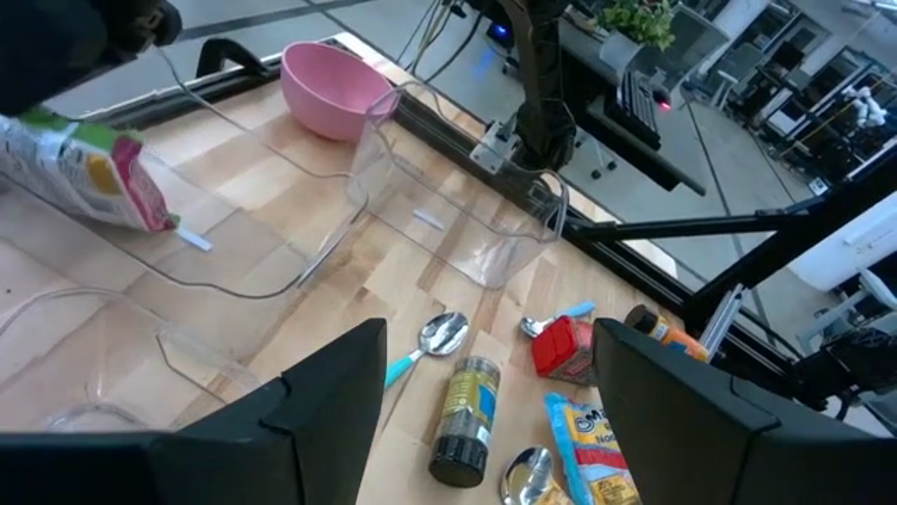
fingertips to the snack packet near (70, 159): 331 mm
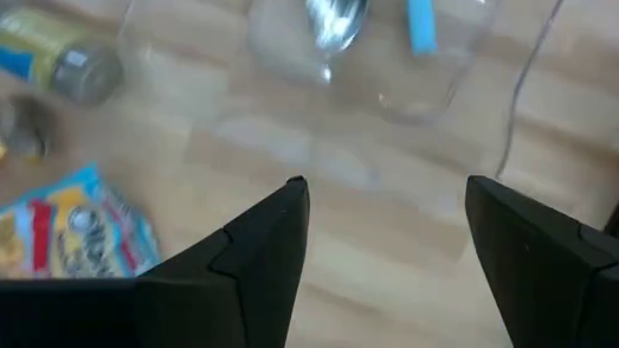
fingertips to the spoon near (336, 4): 165 mm
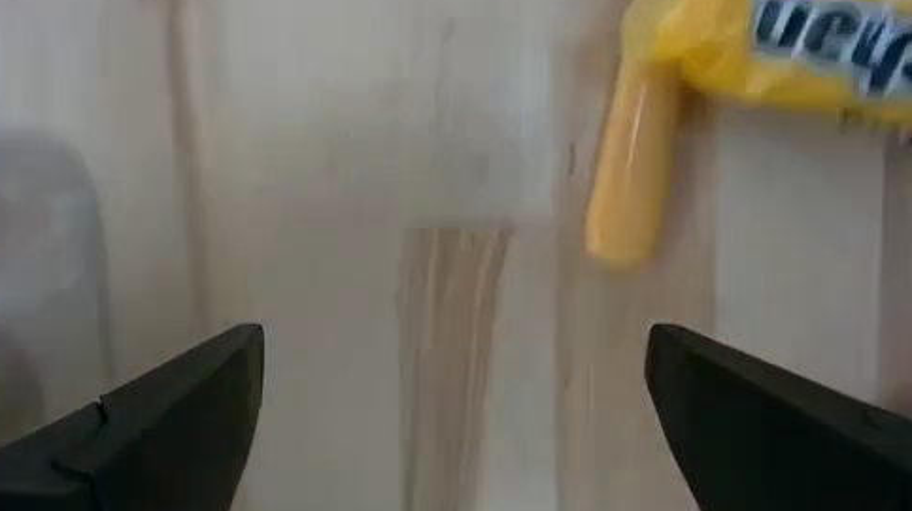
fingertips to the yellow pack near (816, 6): 106 mm
